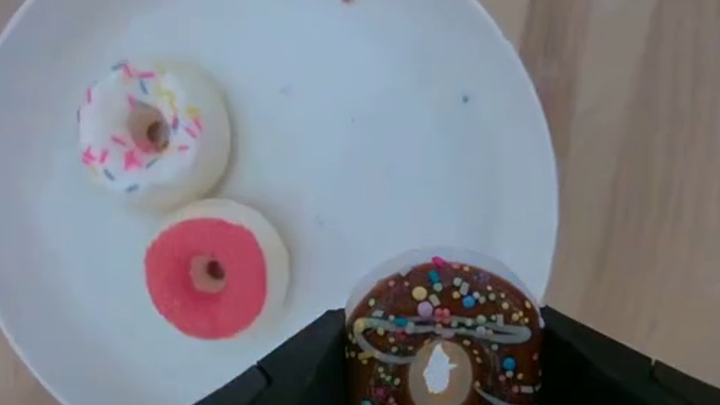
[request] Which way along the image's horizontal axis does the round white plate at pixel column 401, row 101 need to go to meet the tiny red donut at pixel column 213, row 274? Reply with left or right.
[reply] left
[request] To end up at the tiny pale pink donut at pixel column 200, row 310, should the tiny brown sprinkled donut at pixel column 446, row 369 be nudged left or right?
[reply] left
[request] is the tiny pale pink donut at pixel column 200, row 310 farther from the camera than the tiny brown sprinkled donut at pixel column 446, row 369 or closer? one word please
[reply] farther
